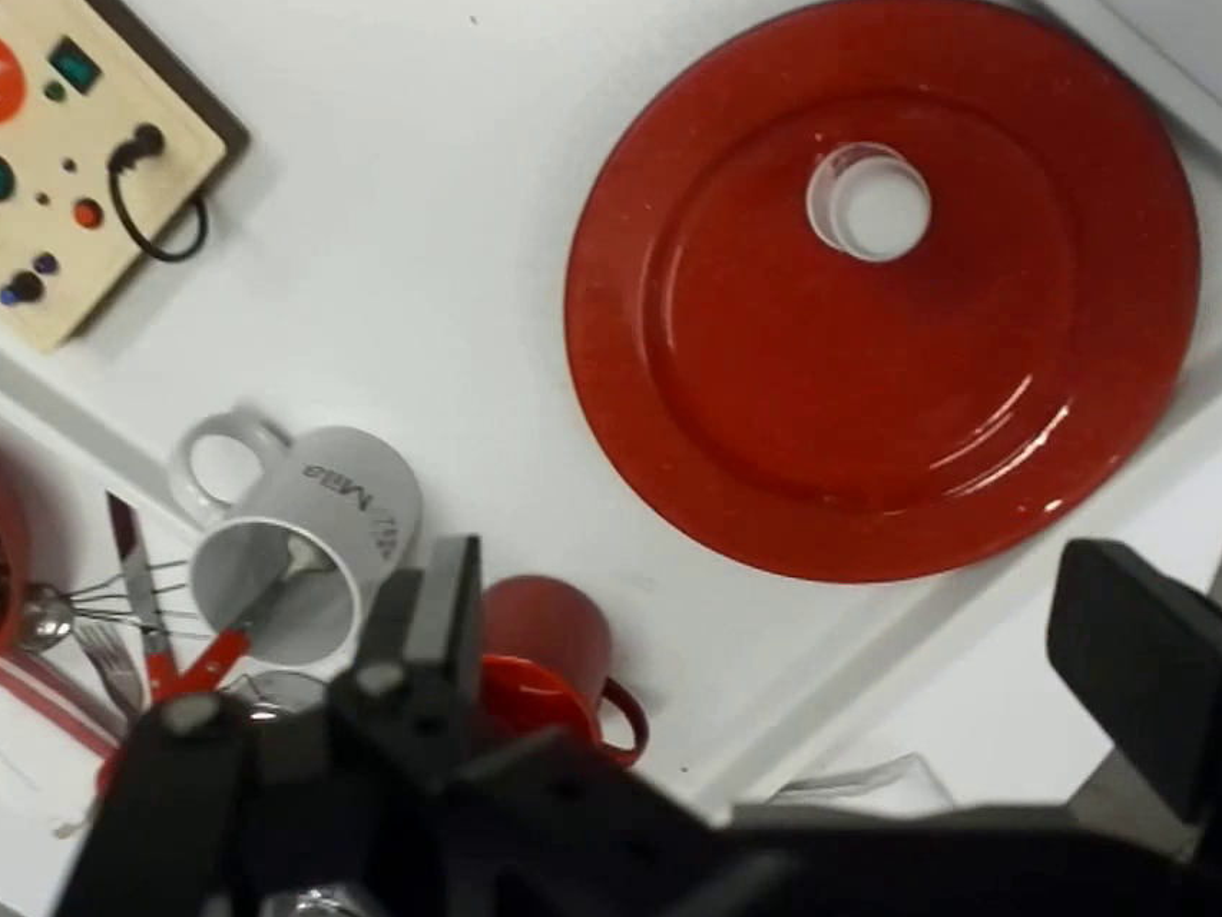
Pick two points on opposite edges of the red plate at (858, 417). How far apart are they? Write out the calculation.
True size ≈ 25.7 cm
Edge pixels: (568, 287), (1196, 287)
Size in the image = 1196 - 568 = 628 px
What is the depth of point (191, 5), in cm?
46.5
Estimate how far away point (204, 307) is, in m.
0.52
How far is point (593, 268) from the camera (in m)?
0.47
